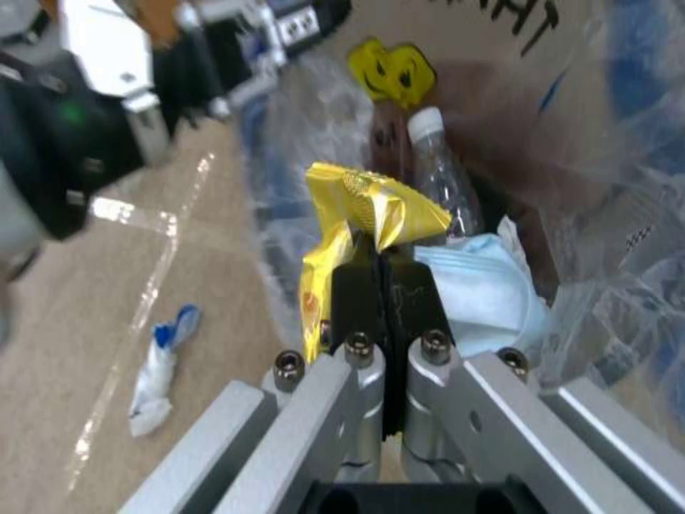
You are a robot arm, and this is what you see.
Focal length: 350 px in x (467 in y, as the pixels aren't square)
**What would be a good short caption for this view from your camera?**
A robot gripper holds a piece of litter over a bin lined with a clear plastic bag.

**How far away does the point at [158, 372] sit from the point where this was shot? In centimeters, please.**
about 62.1 cm

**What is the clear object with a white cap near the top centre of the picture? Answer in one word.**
Bottle

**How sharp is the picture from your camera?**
Slightly soft and blurry

